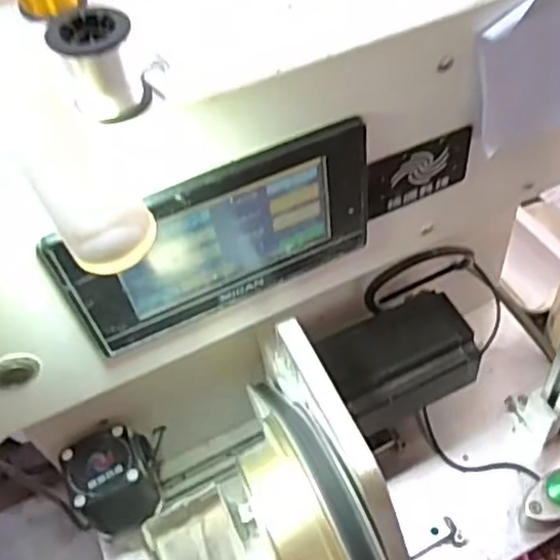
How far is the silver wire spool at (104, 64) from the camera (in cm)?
23.6
